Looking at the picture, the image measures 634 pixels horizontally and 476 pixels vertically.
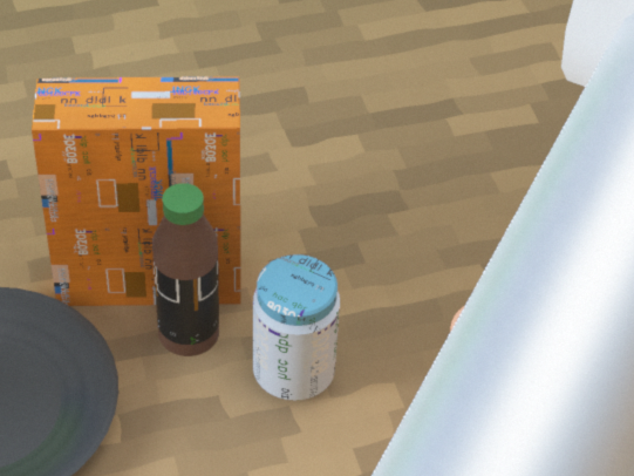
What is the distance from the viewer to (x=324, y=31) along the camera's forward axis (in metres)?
1.478

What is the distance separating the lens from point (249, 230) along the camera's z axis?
4.261 ft

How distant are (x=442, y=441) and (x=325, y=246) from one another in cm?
84.5

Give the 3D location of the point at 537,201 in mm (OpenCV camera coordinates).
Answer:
(74, -12, 509)

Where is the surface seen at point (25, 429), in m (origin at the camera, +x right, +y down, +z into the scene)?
(-0.223, 0.147, 1.148)

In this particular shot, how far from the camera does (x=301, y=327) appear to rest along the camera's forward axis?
111.3cm

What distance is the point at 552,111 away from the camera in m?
1.411

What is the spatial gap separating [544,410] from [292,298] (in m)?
0.669

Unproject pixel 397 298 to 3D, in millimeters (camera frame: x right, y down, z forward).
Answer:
(67, 50, 1254)

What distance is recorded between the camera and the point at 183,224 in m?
1.104

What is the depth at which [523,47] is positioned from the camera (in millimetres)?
1471

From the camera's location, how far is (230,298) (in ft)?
4.057

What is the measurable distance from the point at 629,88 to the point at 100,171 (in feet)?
2.145

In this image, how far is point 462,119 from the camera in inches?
55.15

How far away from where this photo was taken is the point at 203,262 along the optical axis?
1.128 m
